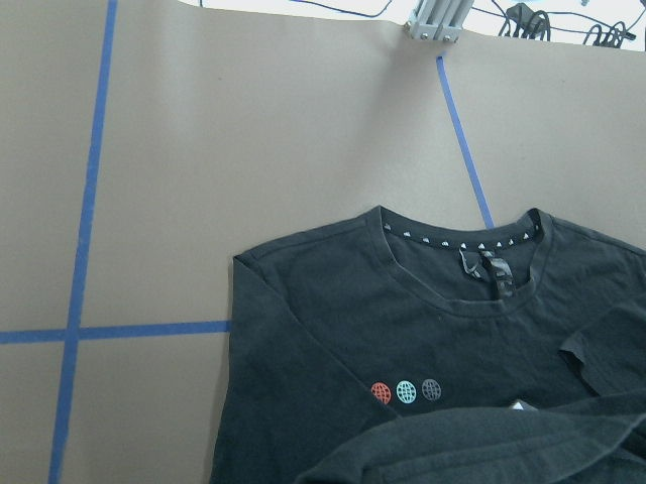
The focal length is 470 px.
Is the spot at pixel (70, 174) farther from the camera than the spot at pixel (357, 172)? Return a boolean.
false

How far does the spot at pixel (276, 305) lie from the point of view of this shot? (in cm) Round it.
around 41 cm

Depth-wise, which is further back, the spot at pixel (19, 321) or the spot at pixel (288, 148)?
the spot at pixel (288, 148)

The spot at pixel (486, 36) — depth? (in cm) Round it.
around 65 cm

